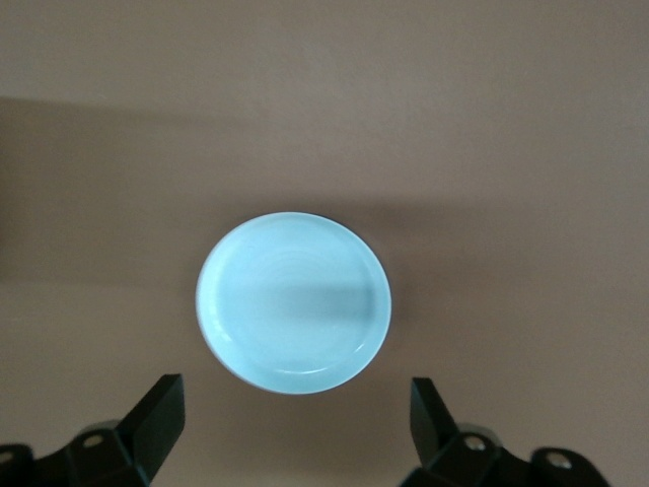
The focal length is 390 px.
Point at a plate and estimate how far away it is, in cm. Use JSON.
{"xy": [294, 301], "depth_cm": 38.7}
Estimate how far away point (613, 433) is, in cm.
40.8
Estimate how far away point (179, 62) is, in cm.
34.4
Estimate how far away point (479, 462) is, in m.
0.097
